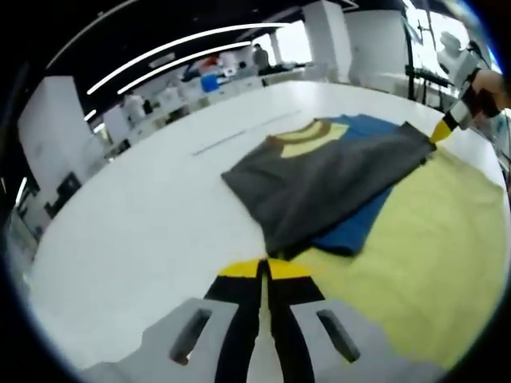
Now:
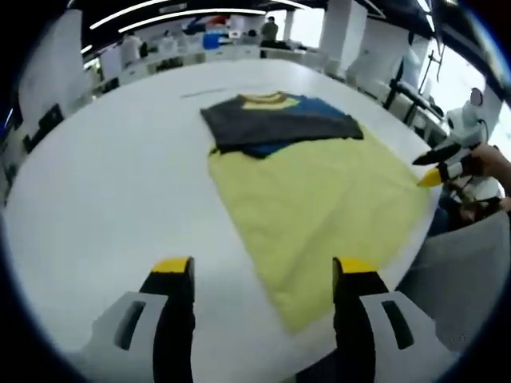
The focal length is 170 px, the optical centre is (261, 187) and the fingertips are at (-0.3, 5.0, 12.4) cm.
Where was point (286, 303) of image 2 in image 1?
out of view
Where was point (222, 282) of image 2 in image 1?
out of view
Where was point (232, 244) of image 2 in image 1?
out of view
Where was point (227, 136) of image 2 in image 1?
[281, 222]
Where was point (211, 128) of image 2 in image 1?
[247, 206]
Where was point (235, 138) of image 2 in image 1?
[295, 219]
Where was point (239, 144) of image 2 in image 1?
[306, 234]
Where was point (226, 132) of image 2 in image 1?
[276, 215]
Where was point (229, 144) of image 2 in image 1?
[291, 236]
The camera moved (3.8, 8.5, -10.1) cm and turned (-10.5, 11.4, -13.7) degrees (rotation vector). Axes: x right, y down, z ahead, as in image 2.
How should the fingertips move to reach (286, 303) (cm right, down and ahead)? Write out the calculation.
In image 1: out of view, so can't triangulate
Depth by eye ≈ 12.2 cm
Right of the camera ≈ 2.2 cm
Down from the camera ≈ 10.1 cm
From the fingertips = (right, down, depth) − fingertips = (2.2, 10.1, 12.2) − (-0.3, 5.0, 12.4) = (2.5, 5.1, -0.2) cm
Between the fingers? no
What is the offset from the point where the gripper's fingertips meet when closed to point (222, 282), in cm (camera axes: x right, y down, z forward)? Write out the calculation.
In image 1: out of view, so can't triangulate
Depth by eye ≈ 13.0 cm
Right of the camera ≈ -3.5 cm
Down from the camera ≈ 8.4 cm
From the fingertips = (right, down, depth) − fingertips = (-3.5, 8.4, 13.0) − (-0.3, 5.0, 12.4) = (-3.2, 3.4, 0.6) cm
Between the fingers? no
